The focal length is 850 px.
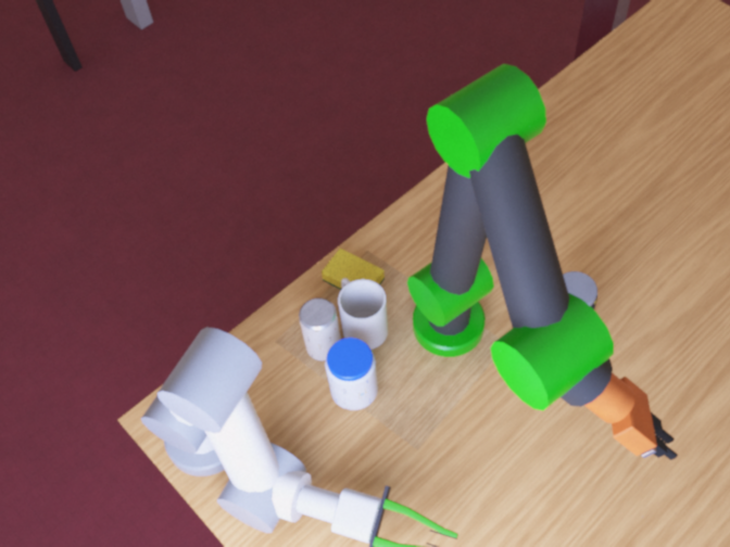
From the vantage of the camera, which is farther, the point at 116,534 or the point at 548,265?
the point at 116,534

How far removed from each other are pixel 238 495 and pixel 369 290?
17.35 inches

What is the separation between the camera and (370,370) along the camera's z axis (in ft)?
4.741

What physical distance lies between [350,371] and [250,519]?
0.286 metres

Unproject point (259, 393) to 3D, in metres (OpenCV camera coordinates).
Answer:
(-0.192, 0.218, 1.554)

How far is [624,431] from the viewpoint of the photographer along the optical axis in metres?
1.078

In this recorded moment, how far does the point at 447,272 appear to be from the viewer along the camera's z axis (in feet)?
4.509

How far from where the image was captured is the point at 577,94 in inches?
75.58

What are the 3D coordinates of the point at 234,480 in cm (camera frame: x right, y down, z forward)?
(-20.4, 32.3, 133.4)

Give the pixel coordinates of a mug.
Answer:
(362, 306)

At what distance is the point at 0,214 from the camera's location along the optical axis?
8.754 feet

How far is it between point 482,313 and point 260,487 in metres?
0.522

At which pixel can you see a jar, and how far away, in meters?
(352, 373), 1.425 meters

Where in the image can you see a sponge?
[350, 269]

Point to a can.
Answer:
(318, 327)

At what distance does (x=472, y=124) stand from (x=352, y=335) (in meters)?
0.627

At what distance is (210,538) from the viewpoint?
2066 mm

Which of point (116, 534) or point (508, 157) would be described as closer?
point (508, 157)

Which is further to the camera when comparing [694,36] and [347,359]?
[694,36]

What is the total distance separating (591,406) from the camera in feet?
3.551

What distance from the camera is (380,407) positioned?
1.523 metres
